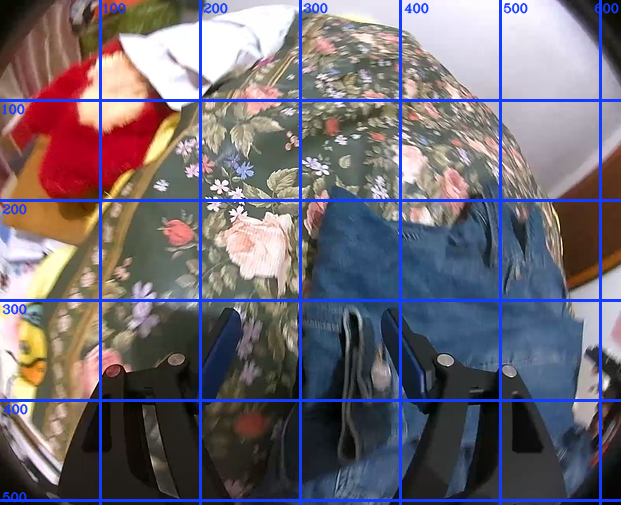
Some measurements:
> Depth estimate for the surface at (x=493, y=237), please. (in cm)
20
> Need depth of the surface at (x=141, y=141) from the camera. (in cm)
21
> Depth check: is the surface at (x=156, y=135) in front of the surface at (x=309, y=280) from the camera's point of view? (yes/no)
no
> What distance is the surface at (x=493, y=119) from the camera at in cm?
42
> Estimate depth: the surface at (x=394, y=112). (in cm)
29
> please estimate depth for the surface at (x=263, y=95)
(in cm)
20
